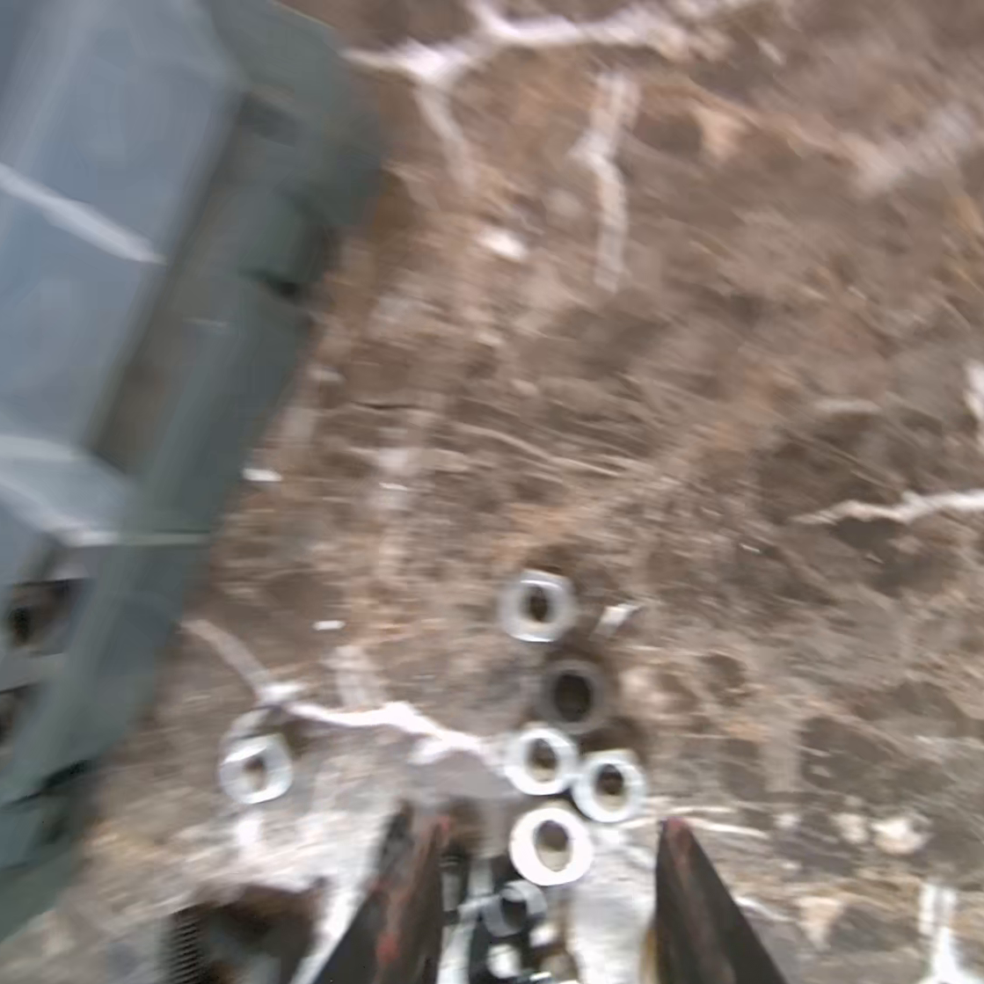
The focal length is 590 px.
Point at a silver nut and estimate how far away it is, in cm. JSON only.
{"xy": [539, 602], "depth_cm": 20.2}
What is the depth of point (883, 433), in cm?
19.2
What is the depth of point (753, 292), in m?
0.198
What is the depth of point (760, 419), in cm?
19.7
